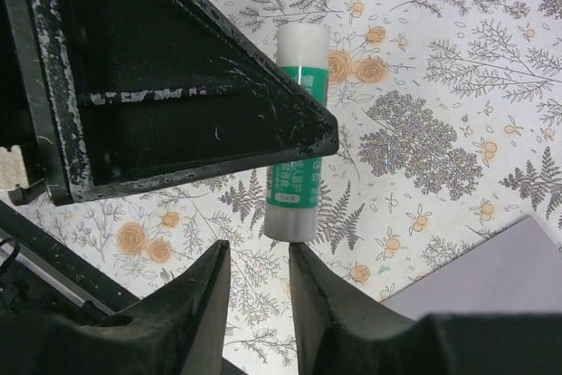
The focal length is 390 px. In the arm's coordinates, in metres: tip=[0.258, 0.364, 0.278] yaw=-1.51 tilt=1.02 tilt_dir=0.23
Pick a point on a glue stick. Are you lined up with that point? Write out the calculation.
Glue stick: pixel (303, 38)
Spot straight below the gripper: (329, 248)
Error right in the image ≈ 0.023 m, ignoring height (the point only appears left of the landing spot because of the viewpoint)
Error up in the image ≈ 0.068 m
Image right, in the arm's axes = (cos(yaw), sin(yaw)) = (cos(-1.51), sin(-1.51)) = (0.061, -0.998)
Image up, in the arm's axes = (-sin(yaw), cos(yaw)) = (0.998, 0.061)
Move = error right × image right + error up × image up = 0.023 × (0.061, -0.998) + 0.068 × (0.998, 0.061) = (0.069, -0.019) m
Target = tip + move = (0.258, 0.364) + (0.069, -0.019) = (0.327, 0.345) m
Distance to move = √(0.069² + (-0.019)²) = 0.072 m
Lined up (within 0.02 m)? 0.072 ≥ 0.02, so no
